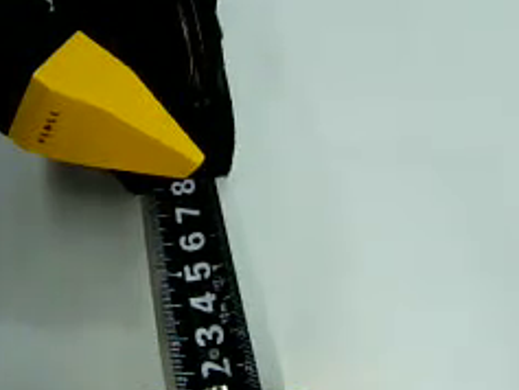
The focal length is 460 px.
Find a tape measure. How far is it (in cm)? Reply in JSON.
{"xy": [187, 235], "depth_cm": 13.2}
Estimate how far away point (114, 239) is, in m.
0.16
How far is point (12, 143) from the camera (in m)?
0.18
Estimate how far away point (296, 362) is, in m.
0.13
